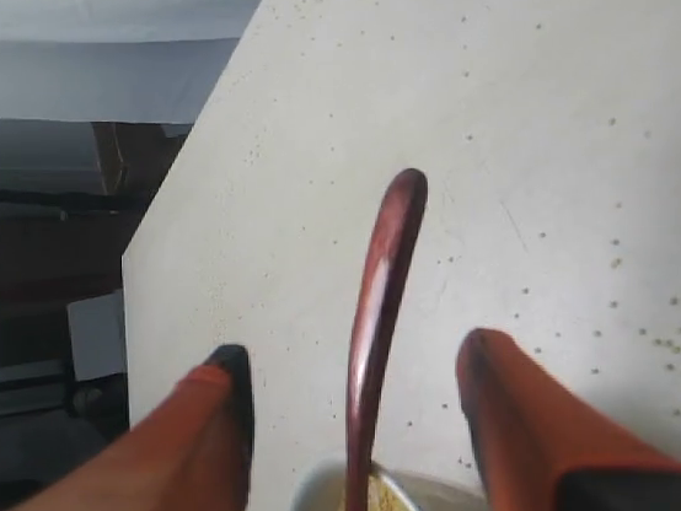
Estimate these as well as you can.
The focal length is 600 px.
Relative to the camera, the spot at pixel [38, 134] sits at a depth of 1273 mm.
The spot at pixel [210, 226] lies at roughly 489 mm from the camera.
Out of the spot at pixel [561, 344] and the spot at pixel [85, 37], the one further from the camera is the spot at pixel [85, 37].
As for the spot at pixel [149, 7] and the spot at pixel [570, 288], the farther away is the spot at pixel [149, 7].
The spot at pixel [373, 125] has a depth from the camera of 265 mm.
